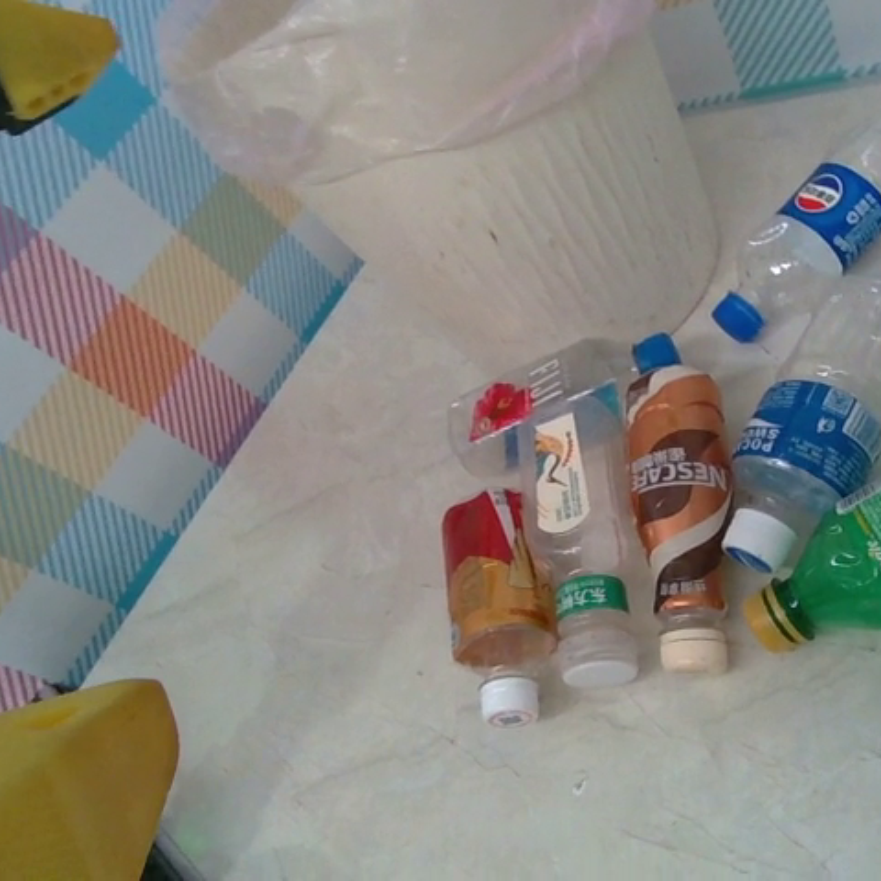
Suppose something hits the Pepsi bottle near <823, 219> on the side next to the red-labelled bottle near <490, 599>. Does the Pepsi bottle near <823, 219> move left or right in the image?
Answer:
right
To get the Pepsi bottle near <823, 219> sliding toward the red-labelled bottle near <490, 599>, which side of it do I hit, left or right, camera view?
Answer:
right
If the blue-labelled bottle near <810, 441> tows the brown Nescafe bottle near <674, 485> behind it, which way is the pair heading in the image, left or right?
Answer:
right
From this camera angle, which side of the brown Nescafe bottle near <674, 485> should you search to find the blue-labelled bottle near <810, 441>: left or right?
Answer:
right
